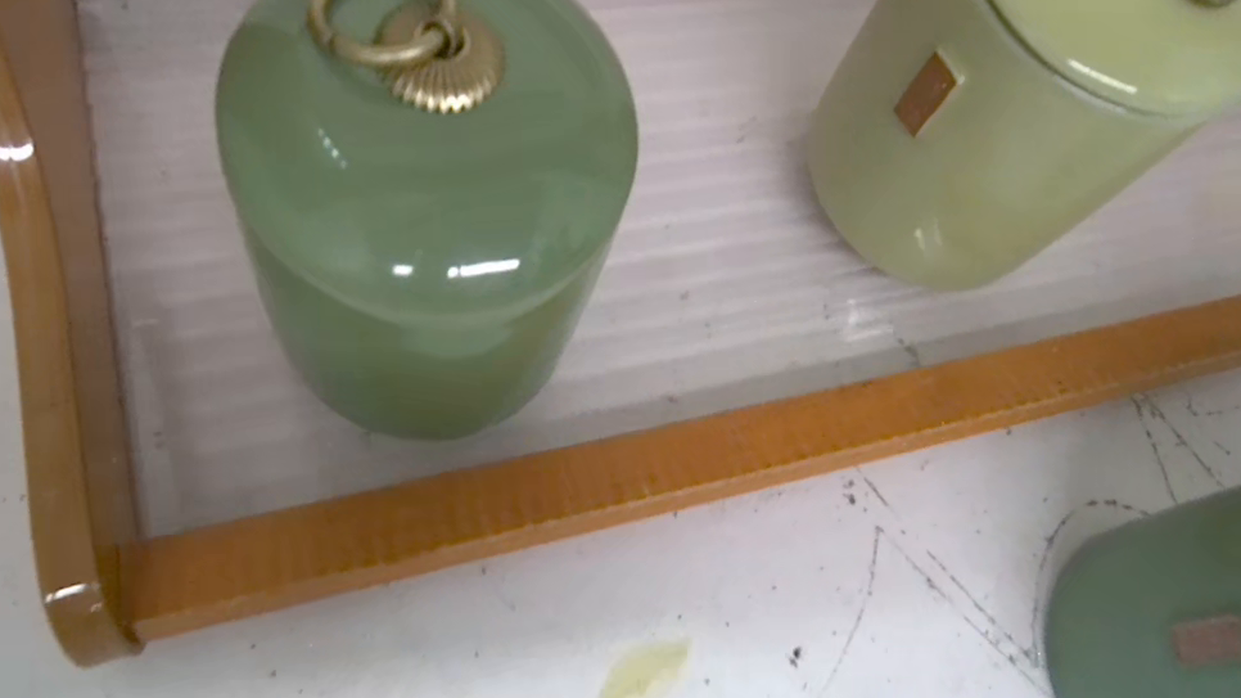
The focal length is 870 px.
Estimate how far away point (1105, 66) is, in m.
0.18
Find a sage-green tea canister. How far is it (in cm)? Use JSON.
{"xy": [429, 124], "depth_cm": 14.3}
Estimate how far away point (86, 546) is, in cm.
17.0
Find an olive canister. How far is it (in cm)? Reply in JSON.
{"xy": [1072, 27], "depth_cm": 17.8}
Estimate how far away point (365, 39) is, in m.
0.14
